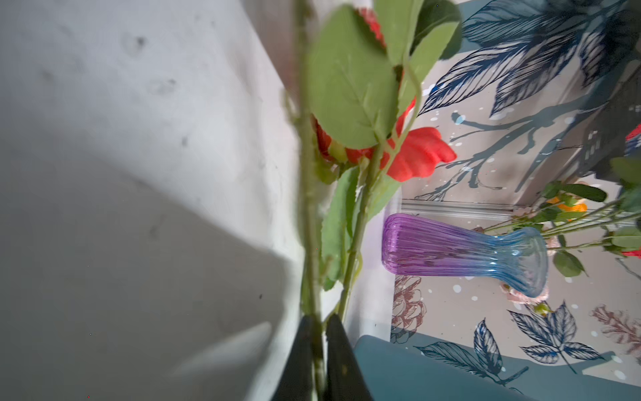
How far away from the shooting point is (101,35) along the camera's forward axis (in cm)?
3.7

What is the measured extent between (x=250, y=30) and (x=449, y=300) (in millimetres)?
893

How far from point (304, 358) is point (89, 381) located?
0.049 metres

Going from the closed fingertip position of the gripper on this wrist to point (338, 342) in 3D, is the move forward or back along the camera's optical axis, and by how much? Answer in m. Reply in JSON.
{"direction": "back", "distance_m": 0.019}

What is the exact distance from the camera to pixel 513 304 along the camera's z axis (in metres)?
0.682

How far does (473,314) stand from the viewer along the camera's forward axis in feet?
2.308

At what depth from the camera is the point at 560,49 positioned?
39.7cm

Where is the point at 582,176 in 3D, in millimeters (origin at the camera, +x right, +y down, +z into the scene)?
(645, -42, 550)

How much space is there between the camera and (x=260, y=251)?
8.1 cm

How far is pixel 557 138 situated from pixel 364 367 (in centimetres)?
69.6

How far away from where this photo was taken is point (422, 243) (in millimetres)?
380

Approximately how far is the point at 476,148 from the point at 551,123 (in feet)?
0.491

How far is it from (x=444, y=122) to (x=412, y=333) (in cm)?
62.1

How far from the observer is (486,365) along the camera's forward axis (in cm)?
64.1

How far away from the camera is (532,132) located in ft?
1.792

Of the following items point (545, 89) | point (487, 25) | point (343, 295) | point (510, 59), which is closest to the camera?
point (343, 295)

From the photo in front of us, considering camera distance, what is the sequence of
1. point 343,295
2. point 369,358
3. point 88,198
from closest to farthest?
point 88,198 → point 343,295 → point 369,358

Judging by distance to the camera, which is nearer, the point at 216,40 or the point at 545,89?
the point at 216,40

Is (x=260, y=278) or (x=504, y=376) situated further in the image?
(x=504, y=376)

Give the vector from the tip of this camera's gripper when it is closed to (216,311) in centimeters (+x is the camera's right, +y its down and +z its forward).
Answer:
(-2.8, -2.0, -3.0)

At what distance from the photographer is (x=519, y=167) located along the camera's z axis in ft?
2.116

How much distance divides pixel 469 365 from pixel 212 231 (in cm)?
88.1

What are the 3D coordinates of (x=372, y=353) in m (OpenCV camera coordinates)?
(0.047, 0.131, 0.200)

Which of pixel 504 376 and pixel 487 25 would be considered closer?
pixel 487 25

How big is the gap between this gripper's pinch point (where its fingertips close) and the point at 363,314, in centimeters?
20.3

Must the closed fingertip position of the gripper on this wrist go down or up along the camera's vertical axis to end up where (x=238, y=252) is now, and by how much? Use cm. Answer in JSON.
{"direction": "up", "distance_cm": 3.4}

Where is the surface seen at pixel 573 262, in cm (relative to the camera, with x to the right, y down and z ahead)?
(46.2, 11.4, 40.8)
